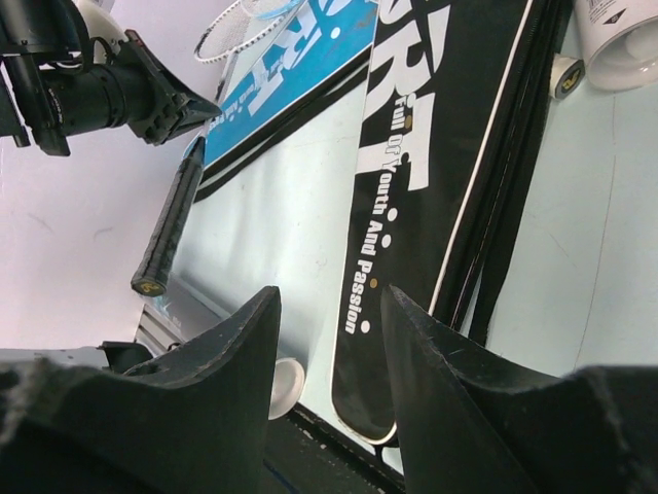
How far does the camera sit from pixel (x=562, y=59)? Tell me briefly.
Roughly 28.3 cm from the viewpoint.
How far does the camera sit from pixel (x=422, y=468)? Tell me briefly.
Roughly 8.1 cm from the viewpoint.
How far does the camera sit from pixel (x=415, y=211)? Tell me briefly.
Roughly 32.6 cm from the viewpoint.
How far does the camera sit from pixel (x=243, y=37)? Tell me briefly.
Roughly 76.1 cm from the viewpoint.
How far does the camera sit from pixel (x=104, y=25)? Tell me briefly.
Roughly 39.6 cm from the viewpoint.
